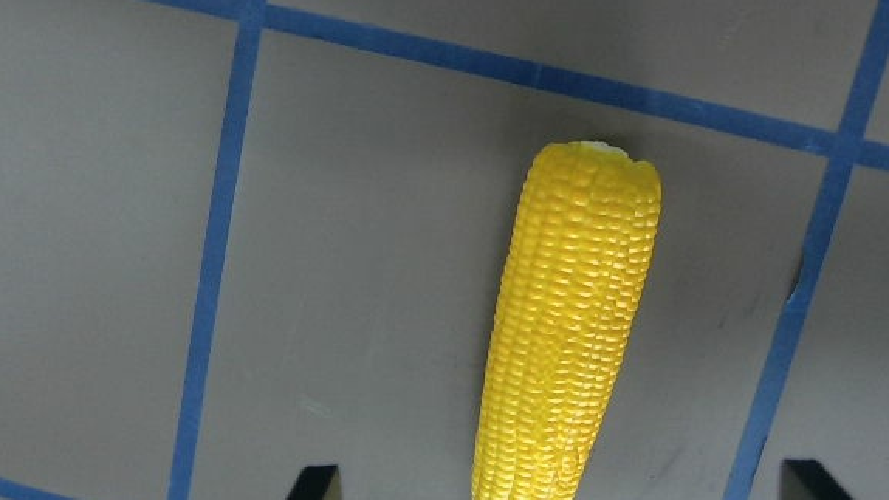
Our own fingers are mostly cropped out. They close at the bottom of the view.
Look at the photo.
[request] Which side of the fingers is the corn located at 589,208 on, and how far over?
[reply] right by 1.8cm
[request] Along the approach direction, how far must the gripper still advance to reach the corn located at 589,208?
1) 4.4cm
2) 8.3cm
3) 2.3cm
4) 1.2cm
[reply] 2) 8.3cm
